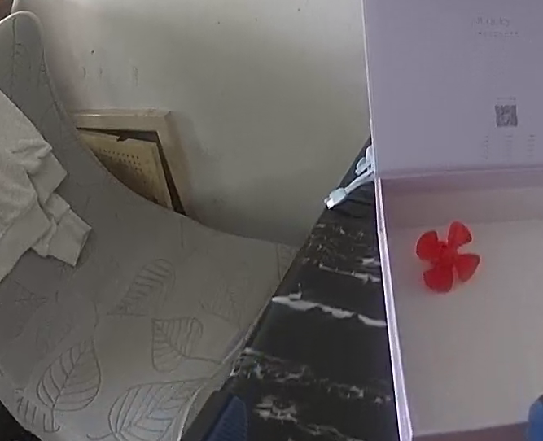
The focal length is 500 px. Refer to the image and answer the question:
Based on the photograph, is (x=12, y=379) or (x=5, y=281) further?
(x=5, y=281)

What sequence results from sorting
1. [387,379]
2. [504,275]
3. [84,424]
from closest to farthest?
1. [387,379]
2. [504,275]
3. [84,424]

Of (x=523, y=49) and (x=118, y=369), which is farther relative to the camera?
(x=118, y=369)

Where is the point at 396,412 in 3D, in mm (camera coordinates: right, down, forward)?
(74, 118, 284)

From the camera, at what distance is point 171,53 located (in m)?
0.823

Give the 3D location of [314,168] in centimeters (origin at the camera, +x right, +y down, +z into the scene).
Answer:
(7.1, -8.7, 83.6)

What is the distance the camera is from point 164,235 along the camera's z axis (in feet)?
3.010

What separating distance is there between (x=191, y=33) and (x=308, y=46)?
0.209 meters

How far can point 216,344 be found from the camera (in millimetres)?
726

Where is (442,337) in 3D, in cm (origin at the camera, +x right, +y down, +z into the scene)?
(11.8, 8.2, 32.7)

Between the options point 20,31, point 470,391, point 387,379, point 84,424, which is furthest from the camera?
point 20,31

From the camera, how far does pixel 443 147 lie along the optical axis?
379mm

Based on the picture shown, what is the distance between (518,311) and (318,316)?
0.149 metres

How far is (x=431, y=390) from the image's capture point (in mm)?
299

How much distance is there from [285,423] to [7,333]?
1.973 ft

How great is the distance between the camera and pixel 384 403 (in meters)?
0.301

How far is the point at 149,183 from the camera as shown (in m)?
1.007

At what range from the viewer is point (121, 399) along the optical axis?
0.676 m

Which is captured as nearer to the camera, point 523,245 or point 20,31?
point 523,245

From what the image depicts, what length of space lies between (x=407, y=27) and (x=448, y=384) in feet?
0.957

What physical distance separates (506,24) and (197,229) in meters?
0.675

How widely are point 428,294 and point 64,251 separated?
0.670 metres

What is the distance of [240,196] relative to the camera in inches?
37.89
